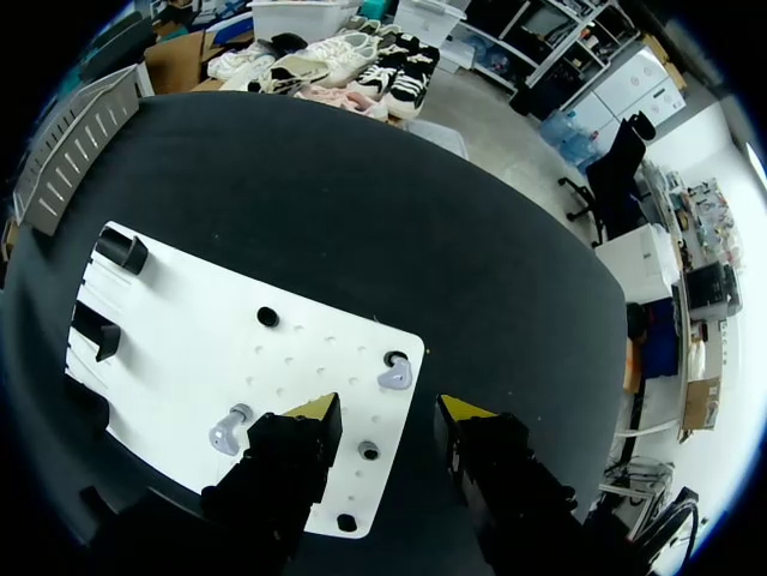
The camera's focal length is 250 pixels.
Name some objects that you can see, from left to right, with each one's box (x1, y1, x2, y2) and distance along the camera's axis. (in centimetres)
1. gray plastic hook: [209, 403, 253, 456]; 9.2 cm
2. gray plastic hook: [378, 355, 412, 390]; 12.4 cm
3. blue water bottle: [539, 109, 575, 148]; 160.4 cm

